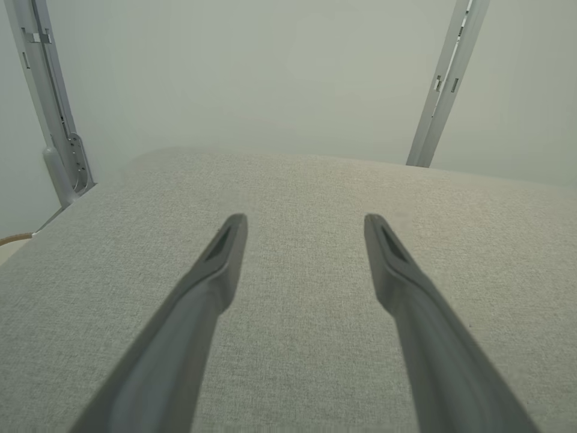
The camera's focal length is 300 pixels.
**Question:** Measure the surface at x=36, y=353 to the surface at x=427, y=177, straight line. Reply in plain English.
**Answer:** The surface at x=427, y=177 lies at a distance from the surface at x=36, y=353 of about 52.3 cm.

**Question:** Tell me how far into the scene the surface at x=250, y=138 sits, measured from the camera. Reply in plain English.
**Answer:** In camera coordinates, the surface at x=250, y=138 has a depth of 82.0 cm.

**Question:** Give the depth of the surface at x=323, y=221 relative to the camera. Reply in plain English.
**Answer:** The distance from the camera to the surface at x=323, y=221 comes out to 34.2 cm.

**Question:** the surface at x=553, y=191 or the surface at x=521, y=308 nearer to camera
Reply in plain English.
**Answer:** From the camera's viewpoint, the closer of the surface at x=553, y=191 and the surface at x=521, y=308 is the surface at x=521, y=308.

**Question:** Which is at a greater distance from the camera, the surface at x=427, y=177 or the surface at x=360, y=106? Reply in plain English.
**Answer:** In terms of distance to the camera, between the surface at x=427, y=177 and the surface at x=360, y=106 the larger belongs to the surface at x=360, y=106.

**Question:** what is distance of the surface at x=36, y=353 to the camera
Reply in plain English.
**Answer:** The z-distance from the camera to the surface at x=36, y=353 is 20.6 cm.

